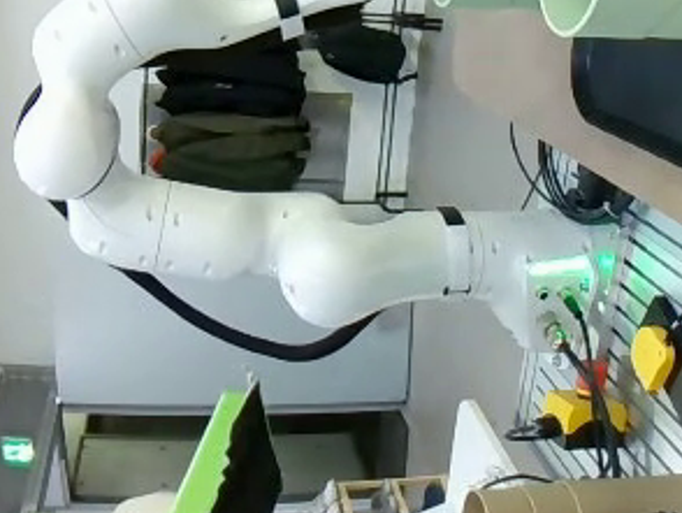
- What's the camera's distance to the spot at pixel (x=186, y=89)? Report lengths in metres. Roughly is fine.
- Around 4.0 meters.
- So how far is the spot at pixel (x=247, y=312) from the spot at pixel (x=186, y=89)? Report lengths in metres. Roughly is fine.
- ~1.2 meters
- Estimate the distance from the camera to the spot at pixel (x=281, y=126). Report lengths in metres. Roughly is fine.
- The spot at pixel (x=281, y=126) sits about 4.1 meters away.
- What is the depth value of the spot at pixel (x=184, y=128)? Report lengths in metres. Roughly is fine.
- Its depth is about 4.1 meters.
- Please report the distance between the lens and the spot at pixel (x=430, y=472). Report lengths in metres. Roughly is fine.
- The depth is 4.3 meters.
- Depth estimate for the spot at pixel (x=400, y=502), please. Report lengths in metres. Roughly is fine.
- Looks like 3.5 meters.
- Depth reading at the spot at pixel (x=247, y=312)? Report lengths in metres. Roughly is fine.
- It's roughly 4.3 meters from the lens.
